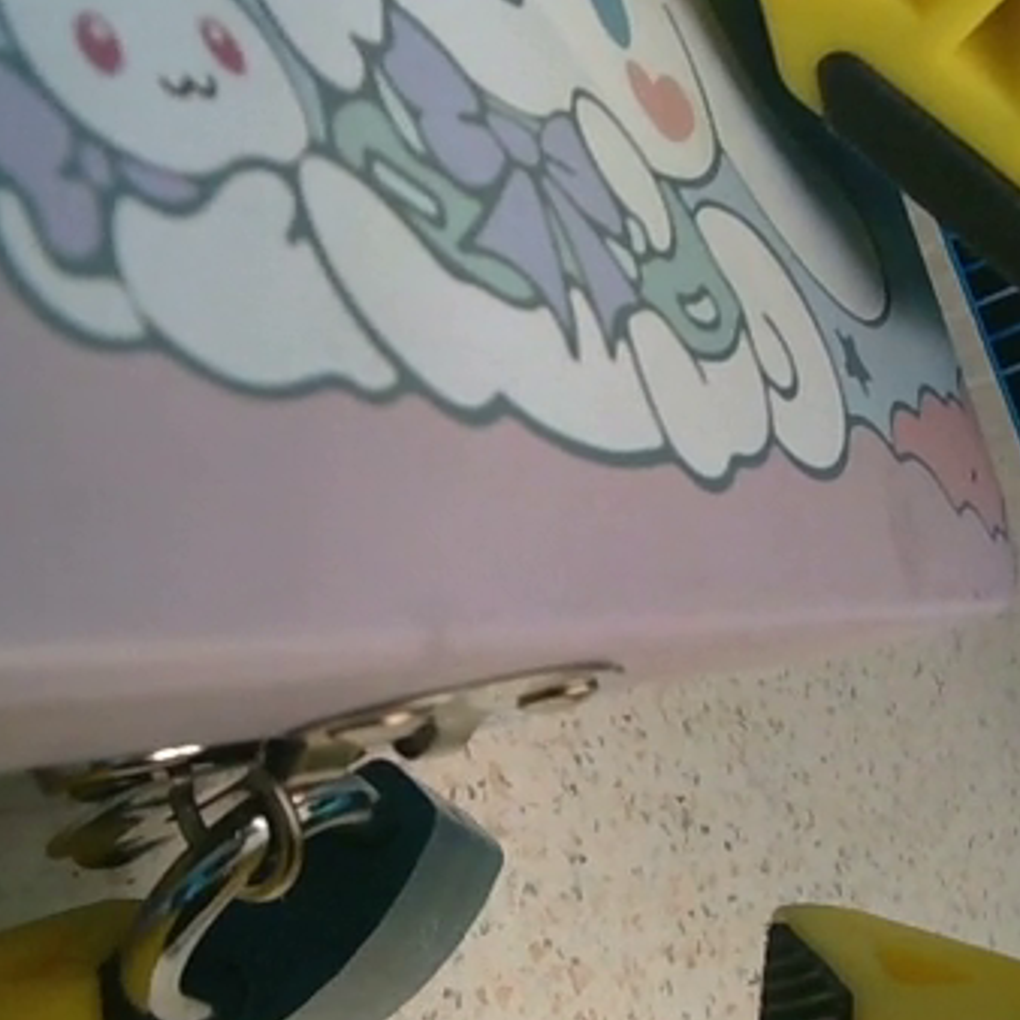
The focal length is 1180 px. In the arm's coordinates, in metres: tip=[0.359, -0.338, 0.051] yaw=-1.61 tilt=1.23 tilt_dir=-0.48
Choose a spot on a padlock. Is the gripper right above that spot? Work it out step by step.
Padlock: at (363, 903)
Where the gripper would land: (432, 970)
Offset right in the image: about -0.010 m
Offset up in the image: about 0.004 m
Image right, in the arm's axes = (cos(yaw), sin(yaw)) = (cos(-1.61), sin(-1.61)) = (-0.039, -0.999)
Image up, in the arm's axes = (-sin(yaw), cos(yaw)) = (0.999, -0.039)
Move = offset right * image right + offset up * image up = -0.010 * (-0.039, -0.999) + 0.004 * (0.999, -0.039) = (0.004, 0.010) m
New position = tip + move = (0.359, -0.338) + (0.004, 0.010) = (0.363, -0.328) m
Distance to move = sqrt(0.004^2 + 0.010^2) = 0.011 m
Lined up (within 0.02 m)? 0.011 < 0.02, so yes
